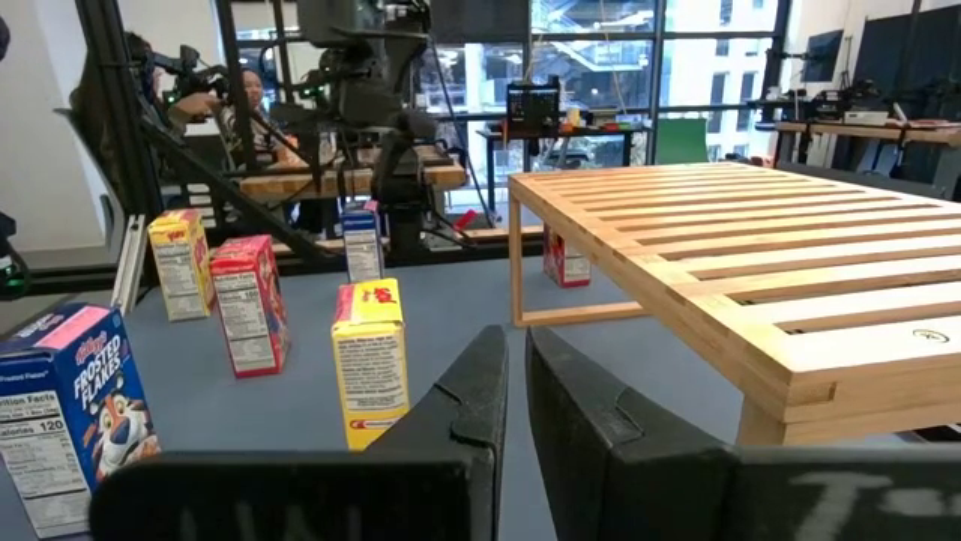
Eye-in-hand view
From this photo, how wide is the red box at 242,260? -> 2.2 inches
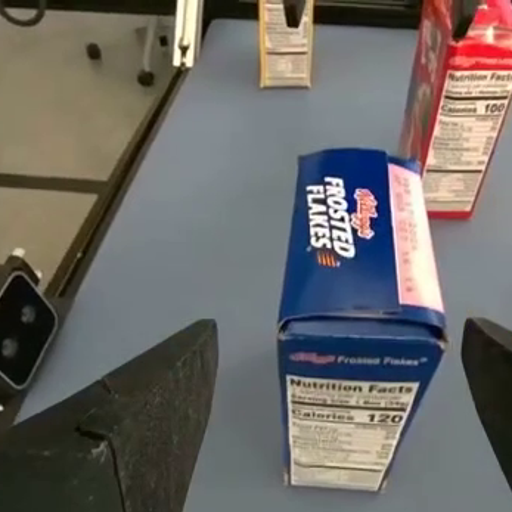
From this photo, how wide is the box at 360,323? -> 1.6 inches
